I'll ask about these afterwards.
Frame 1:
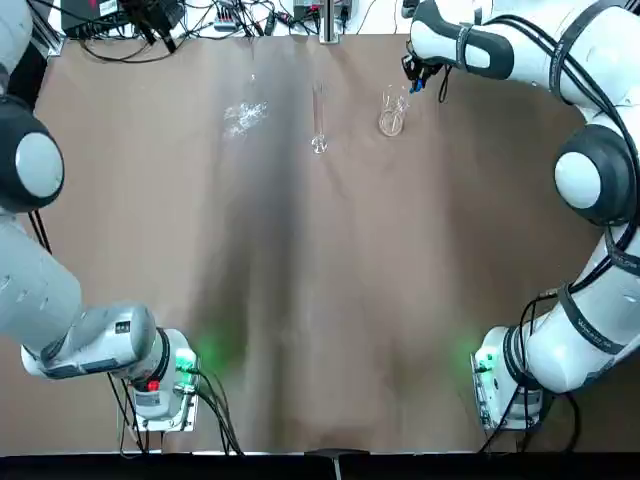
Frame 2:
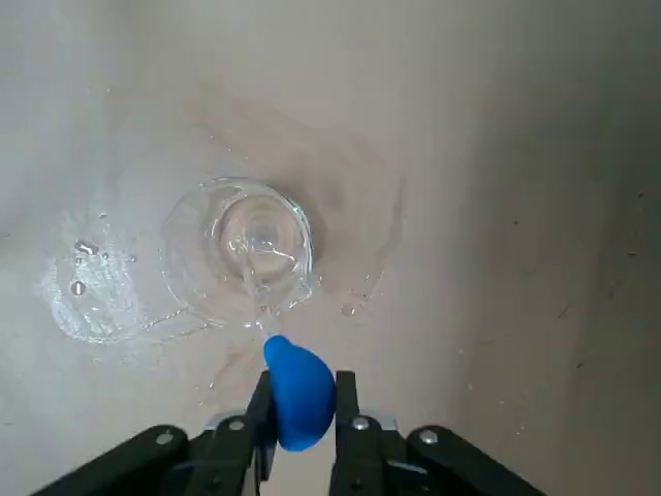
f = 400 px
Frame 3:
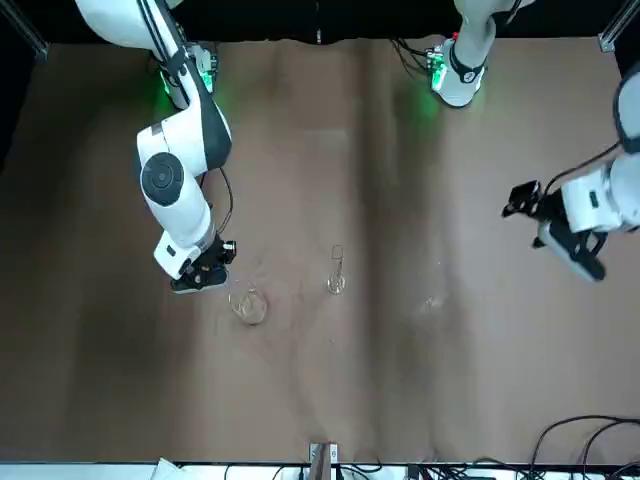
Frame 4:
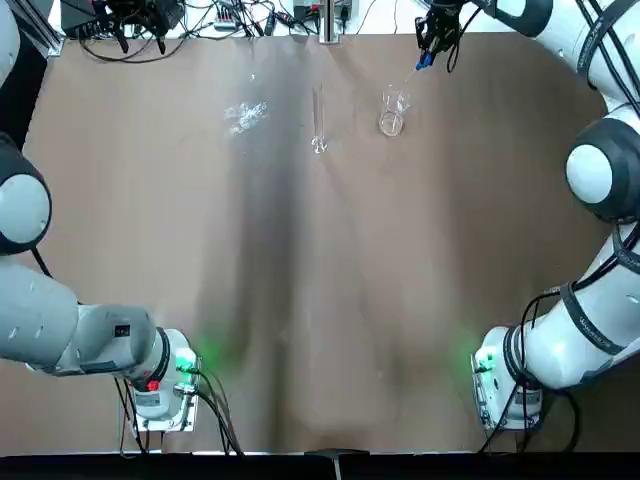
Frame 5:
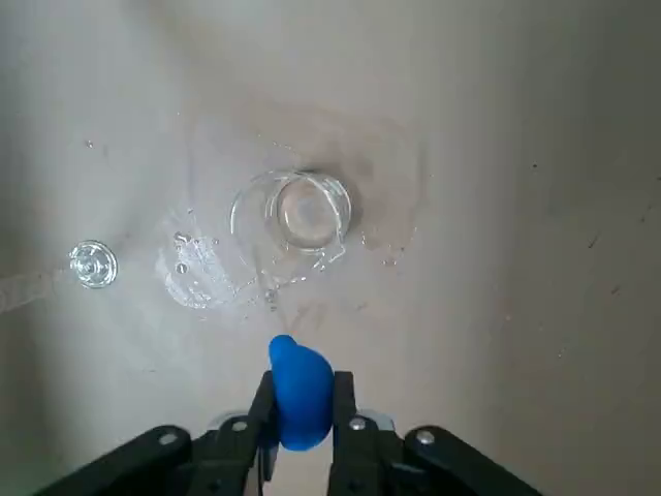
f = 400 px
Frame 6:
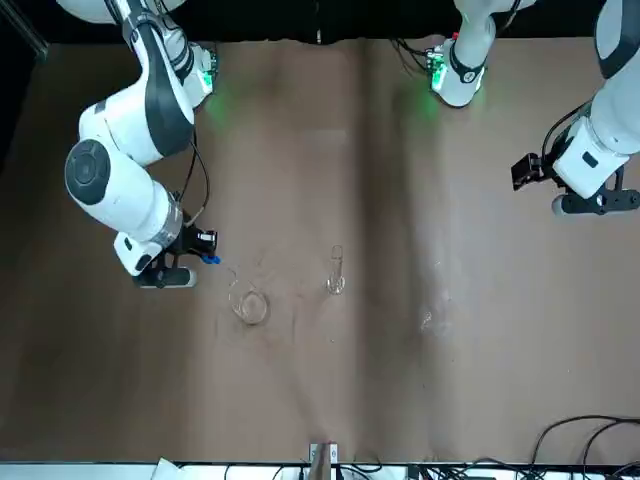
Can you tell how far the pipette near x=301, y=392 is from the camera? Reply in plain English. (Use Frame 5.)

The pipette near x=301, y=392 appears at a camera distance of 13 centimetres.

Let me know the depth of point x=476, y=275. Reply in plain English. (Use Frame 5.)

From the lens, point x=476, y=275 is about 43 centimetres away.

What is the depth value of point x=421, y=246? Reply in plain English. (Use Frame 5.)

The distance from the camera to point x=421, y=246 is 43 centimetres.

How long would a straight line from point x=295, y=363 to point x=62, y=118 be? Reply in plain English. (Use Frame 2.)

The actual distance between point x=295, y=363 and point x=62, y=118 is close to 34 centimetres.

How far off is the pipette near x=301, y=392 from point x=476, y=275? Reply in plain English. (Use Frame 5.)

The distance of point x=476, y=275 from the pipette near x=301, y=392 is about 34 centimetres.

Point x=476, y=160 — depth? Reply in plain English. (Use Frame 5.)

The camera's distance to point x=476, y=160 comes out to 41 centimetres.

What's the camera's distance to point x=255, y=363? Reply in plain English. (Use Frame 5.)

The image puts point x=255, y=363 at a depth of 49 centimetres.

